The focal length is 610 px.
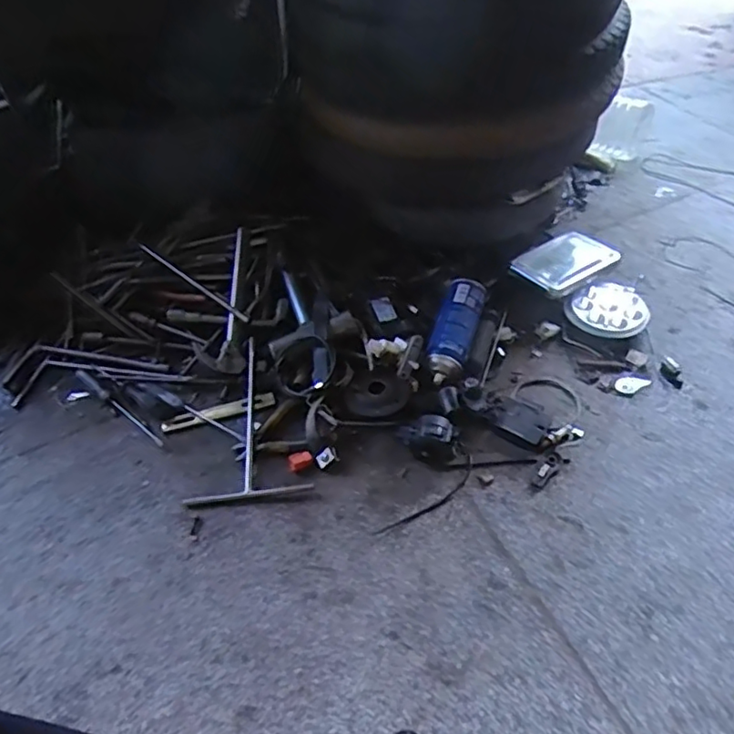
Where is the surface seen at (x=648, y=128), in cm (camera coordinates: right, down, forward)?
(65.6, -55.4, 144.0)

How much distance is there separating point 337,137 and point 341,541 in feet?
2.44

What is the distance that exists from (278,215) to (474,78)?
0.42 meters

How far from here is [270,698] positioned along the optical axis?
690mm

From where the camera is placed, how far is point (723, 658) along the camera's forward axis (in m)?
0.69

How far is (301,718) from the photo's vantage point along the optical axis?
0.67 meters

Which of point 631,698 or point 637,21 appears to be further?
point 637,21

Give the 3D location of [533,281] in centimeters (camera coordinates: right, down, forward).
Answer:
(28.9, -14.8, 107.3)

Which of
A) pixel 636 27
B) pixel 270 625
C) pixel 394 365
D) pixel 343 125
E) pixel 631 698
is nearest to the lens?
pixel 631 698

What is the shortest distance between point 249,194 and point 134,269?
26.2 centimetres

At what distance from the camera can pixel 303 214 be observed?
46.81 inches

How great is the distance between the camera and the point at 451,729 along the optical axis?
65.9 centimetres

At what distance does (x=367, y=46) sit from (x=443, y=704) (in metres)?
1.00

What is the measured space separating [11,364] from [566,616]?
96.0 centimetres

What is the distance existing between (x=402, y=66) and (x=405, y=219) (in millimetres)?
260

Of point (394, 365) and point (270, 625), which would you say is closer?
point (270, 625)

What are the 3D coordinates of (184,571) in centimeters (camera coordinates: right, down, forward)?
(-23.9, 26.8, 80.2)

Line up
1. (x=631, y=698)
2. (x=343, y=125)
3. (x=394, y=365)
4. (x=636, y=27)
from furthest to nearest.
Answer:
(x=636, y=27)
(x=343, y=125)
(x=394, y=365)
(x=631, y=698)

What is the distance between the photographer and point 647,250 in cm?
118.0

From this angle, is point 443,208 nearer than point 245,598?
No

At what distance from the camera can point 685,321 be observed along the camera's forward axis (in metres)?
1.05

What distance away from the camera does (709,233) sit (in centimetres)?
120.2

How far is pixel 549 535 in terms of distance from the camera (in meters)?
0.80
